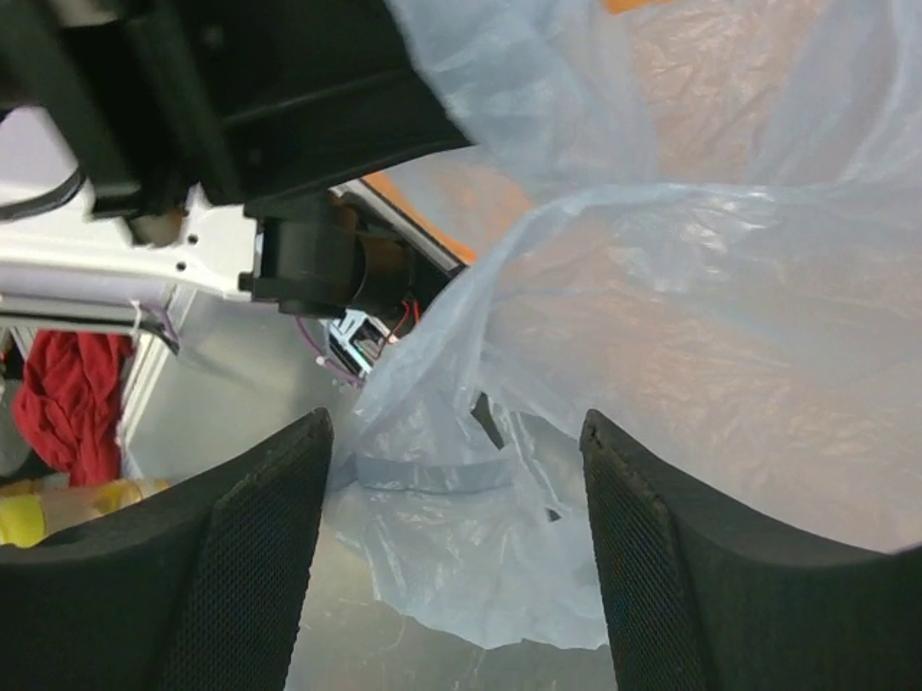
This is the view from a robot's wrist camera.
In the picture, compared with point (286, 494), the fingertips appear higher.
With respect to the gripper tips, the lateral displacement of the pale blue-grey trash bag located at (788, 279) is 0.184 meters right.
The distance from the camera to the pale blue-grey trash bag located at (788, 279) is 0.358 meters.
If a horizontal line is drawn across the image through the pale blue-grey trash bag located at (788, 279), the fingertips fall below it.
